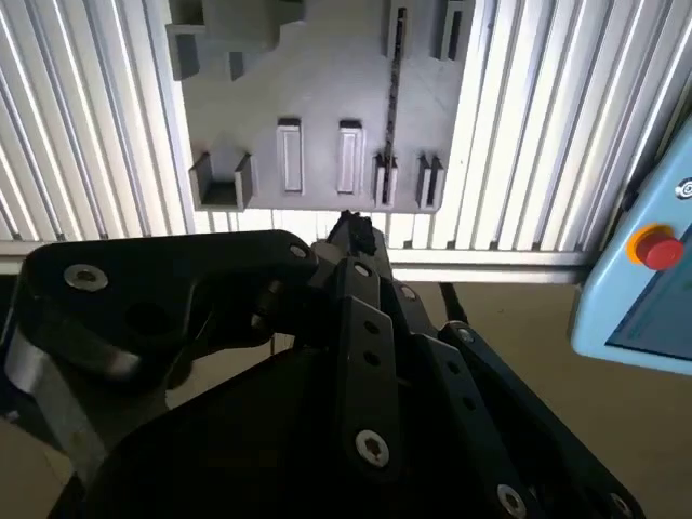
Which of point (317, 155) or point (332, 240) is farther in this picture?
point (317, 155)

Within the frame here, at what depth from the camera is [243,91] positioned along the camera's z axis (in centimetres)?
31.4

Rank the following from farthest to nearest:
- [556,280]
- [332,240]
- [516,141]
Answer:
[556,280]
[516,141]
[332,240]

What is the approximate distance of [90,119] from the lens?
0.332 meters

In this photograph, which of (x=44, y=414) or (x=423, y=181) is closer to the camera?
(x=44, y=414)

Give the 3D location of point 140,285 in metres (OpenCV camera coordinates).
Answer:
(-0.036, 0.005, 0.075)

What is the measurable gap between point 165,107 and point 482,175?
0.260 metres

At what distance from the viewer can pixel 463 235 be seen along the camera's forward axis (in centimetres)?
38.7

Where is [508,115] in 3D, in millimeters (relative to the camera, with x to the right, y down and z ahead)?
(128, -112, 331)

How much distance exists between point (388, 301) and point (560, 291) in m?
1.341

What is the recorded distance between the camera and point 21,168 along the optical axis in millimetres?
352

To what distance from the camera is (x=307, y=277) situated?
0.107 meters

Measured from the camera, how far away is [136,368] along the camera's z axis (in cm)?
6.4

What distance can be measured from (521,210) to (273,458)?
0.364m

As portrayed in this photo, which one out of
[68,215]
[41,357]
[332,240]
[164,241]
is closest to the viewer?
[41,357]

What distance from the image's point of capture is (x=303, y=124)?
1.072ft

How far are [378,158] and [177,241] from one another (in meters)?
0.262

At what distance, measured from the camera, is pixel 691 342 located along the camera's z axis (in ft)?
1.334

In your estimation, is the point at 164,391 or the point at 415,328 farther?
the point at 415,328

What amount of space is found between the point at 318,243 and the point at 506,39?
26.2 cm

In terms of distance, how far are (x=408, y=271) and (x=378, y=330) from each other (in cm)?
31.9

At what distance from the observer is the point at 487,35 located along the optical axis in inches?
11.91

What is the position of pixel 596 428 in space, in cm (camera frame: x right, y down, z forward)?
(95.7, 64.8, 161.2)
